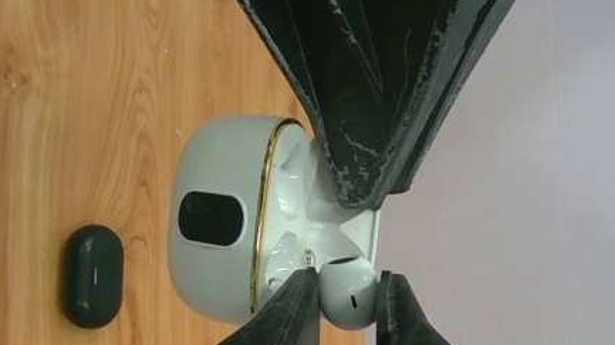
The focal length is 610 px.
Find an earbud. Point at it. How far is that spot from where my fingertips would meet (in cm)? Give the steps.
Where the fingertips would meet: at (338, 289), depth: about 14.9 cm
Earbud: at (345, 274), depth: about 14.2 cm
Ahead = object depth - fingertip depth = 14.2 - 14.9 = -0.7 cm
Right of the fingertips: about 0.2 cm
Down from the fingertips: about -0.4 cm
Total distance = sqrt(ahead^2 + right^2 + down^2) = sqrt((-0.7)^2 + 0.2^2 + (-0.4)^2) = 0.8 cm
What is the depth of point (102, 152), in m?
0.423
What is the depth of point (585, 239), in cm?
61.8
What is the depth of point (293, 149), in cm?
16.0
